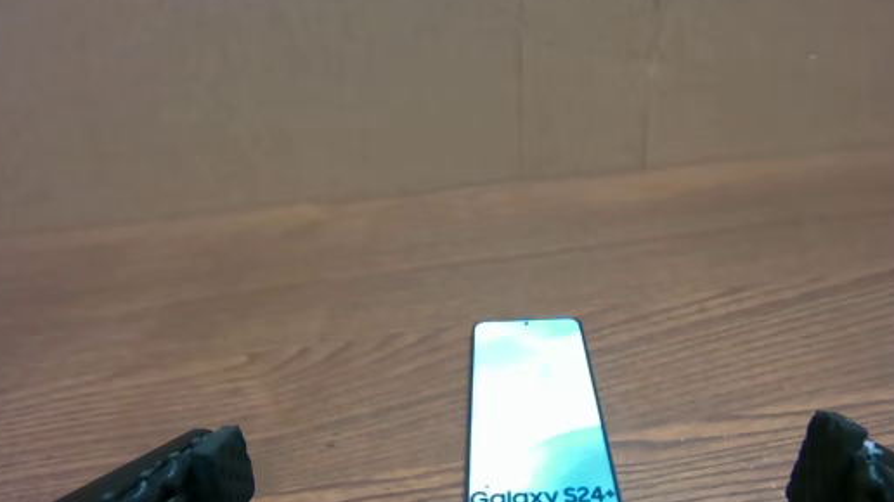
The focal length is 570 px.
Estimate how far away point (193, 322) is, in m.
0.422
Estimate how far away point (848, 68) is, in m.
0.649
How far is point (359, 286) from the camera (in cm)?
45.8
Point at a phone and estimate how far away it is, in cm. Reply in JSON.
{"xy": [541, 473], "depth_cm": 28.6}
